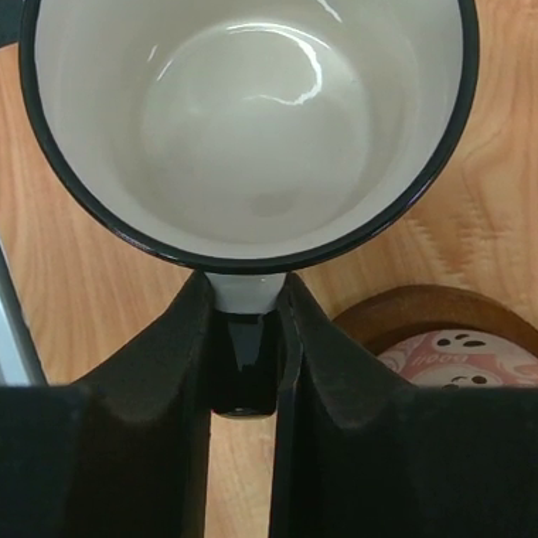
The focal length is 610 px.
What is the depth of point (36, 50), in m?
0.116
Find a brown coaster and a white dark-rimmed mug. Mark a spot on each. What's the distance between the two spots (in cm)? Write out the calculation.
Brown coaster: pixel (414, 309), depth: about 21.7 cm
White dark-rimmed mug: pixel (251, 31), depth: about 14.5 cm
Offset across the image: about 9.6 cm
Depth offset = 21.7 - 14.5 = 7.2 cm
Distance = sqrt(offset across the image^2 + depth offset^2) = sqrt(9.6^2 + 7.2^2) = 12.0 cm
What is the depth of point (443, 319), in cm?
21.3
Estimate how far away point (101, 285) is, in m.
0.231
